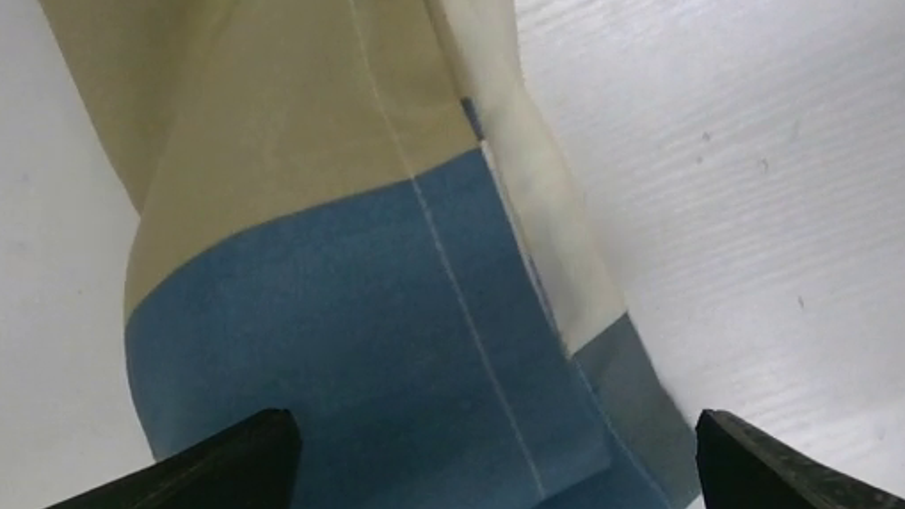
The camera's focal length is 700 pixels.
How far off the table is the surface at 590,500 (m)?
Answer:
0.032 m
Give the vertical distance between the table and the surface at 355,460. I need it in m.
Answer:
0.060 m
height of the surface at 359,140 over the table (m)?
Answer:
0.031 m
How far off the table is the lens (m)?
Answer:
0.209 m
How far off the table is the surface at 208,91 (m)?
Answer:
0.032 m
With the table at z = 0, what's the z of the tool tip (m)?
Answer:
0.071 m
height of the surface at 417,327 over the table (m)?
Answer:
0.044 m
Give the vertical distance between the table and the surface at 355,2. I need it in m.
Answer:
0.019 m
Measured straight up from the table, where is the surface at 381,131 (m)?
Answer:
0.028 m
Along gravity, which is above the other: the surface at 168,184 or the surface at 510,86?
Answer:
the surface at 168,184
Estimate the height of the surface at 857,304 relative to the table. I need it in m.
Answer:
0.000 m
